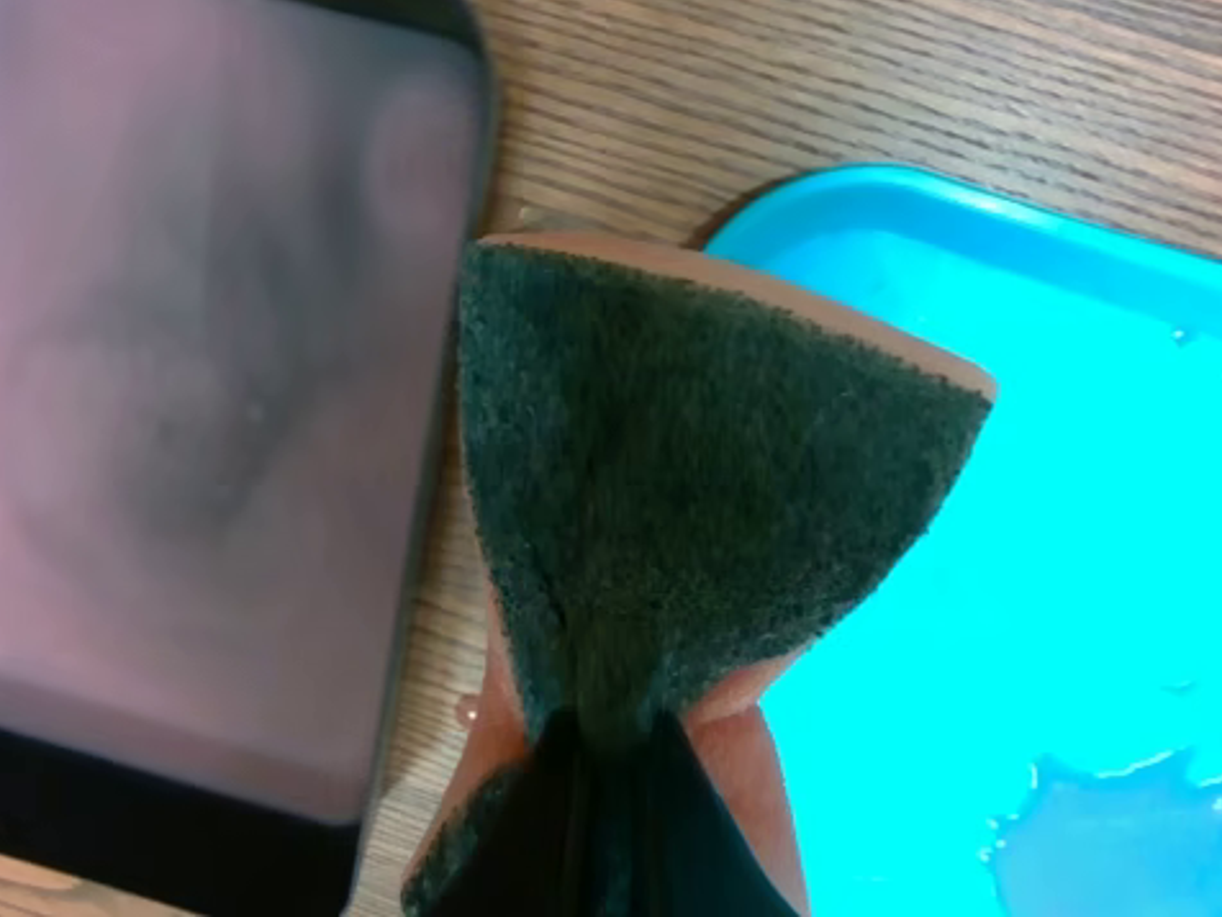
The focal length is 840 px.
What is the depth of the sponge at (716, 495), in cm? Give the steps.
Real span ~ 5.4 cm
Edges: (471, 495), (943, 495)
Apparent span = 943 - 471 = 472 px
Depth = focal length * real span / apparent span = 840 * 5.4 / 472 = 9.6 cm
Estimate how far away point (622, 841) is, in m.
0.076
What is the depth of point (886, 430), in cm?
9.1
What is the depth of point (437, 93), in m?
0.220
